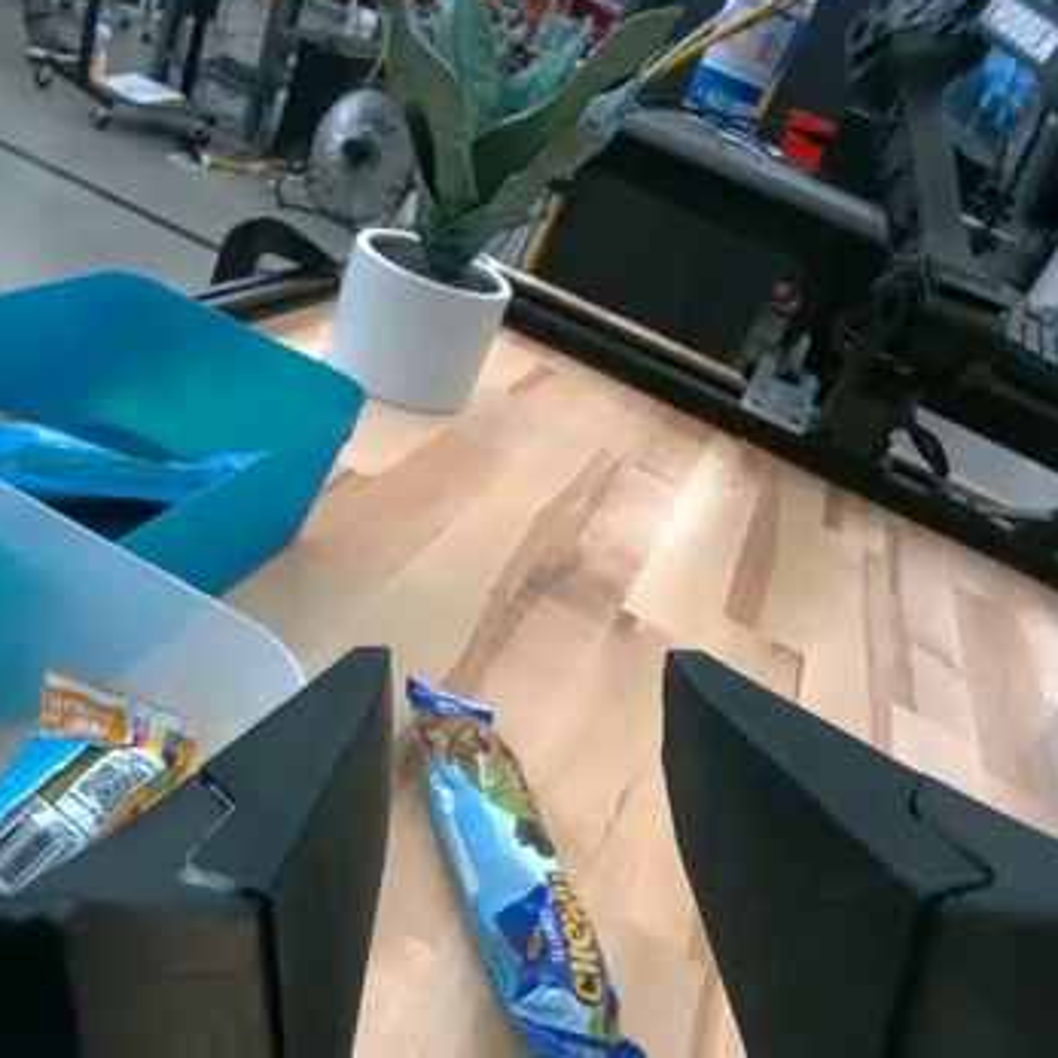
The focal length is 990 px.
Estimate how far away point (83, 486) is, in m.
0.365
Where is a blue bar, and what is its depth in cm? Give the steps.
Position in the image: (504, 873)
Endpoints: (457, 898), (558, 853)
Size in the image = √((558 - 457)² + (898 - 853)²) = 111 px
Real size ≈ 3.1 cm
Depth = focal length × real size / size in the image = 990 × 3.1 / 111 = 27.6 cm
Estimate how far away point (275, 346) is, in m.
0.413
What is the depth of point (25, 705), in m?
0.276
